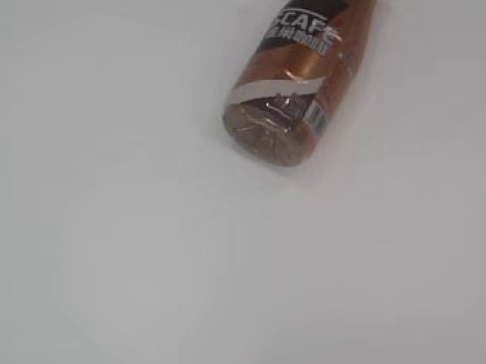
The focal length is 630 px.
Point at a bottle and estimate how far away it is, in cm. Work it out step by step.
Position in the image: (288, 94)
Edge pixels: (267, 32), (351, 80)
Size in pixels = √((351 - 267)² + (80 - 32)²) = 97 px
Real size ≈ 5.5 cm
Depth = focal length · real size / size in pixels = 630 · 5.5 / 97 = 35.7 cm
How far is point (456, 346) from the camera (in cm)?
37.0
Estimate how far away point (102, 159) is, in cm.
39.0
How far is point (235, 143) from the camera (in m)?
0.40
